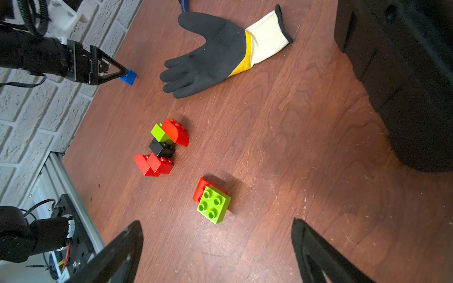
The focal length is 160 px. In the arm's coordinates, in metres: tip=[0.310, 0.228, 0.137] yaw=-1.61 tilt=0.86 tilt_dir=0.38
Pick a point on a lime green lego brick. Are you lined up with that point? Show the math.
Lime green lego brick: pixel (214, 202)
Where the gripper would land, going straight down: (262, 209)
Gap right in the image ~ -0.050 m
Gap up in the image ~ 0.008 m
Image right, in the arm's axes = (cos(yaw), sin(yaw)) = (cos(-1.61), sin(-1.61)) = (-0.039, -0.999)
Image up, in the arm's axes = (-sin(yaw), cos(yaw)) = (0.999, -0.039)
Move = gap right * image right + gap up * image up = -0.050 * (-0.039, -0.999) + 0.008 * (0.999, -0.039) = (0.010, 0.050) m
Target = tip + move = (0.310, 0.228) + (0.010, 0.050) = (0.320, 0.278) m
Length of the move = sqrt(0.010**2 + 0.050**2) = 0.051 m
Lined up (within 0.02 m)? 0.051 >= 0.02, so no
